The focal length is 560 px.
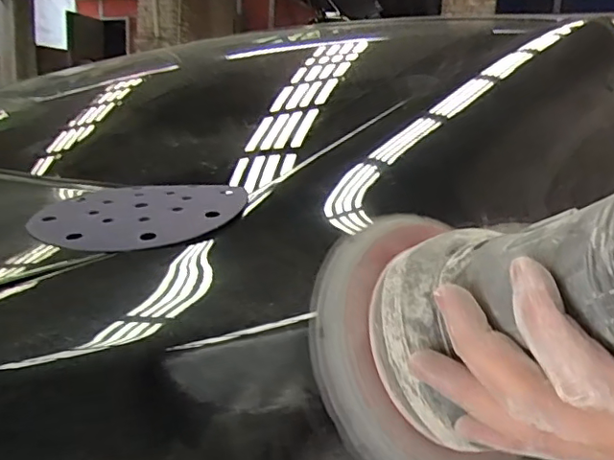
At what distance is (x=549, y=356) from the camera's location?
18.0 cm

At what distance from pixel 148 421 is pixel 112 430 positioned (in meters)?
0.014

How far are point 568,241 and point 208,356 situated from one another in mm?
157

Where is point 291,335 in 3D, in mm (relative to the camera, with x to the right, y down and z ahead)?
(-8, 52, 276)

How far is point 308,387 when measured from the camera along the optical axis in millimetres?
264

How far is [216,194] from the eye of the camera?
1.347 ft

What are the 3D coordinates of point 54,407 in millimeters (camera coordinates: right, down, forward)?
(-99, 70, 220)

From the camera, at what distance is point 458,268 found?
0.242m

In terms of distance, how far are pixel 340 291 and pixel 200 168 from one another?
26.4 centimetres

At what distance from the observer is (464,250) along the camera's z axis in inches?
9.97

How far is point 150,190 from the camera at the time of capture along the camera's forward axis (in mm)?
437

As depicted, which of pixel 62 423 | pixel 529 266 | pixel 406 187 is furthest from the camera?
pixel 406 187

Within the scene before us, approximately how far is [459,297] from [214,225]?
18.3cm

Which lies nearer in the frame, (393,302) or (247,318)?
(393,302)

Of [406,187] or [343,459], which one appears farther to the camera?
[406,187]

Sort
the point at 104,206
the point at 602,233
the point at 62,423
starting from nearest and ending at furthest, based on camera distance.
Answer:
the point at 602,233
the point at 62,423
the point at 104,206

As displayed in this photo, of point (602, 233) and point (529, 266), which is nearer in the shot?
point (602, 233)

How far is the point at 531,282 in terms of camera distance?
191 millimetres

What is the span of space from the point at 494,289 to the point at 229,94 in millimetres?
485

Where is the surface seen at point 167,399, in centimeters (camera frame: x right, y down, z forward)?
(-5.9, 7.1, 23.5)

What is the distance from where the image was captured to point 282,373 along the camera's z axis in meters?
0.263

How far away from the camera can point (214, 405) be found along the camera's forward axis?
24.1 cm

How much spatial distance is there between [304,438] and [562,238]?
139 millimetres
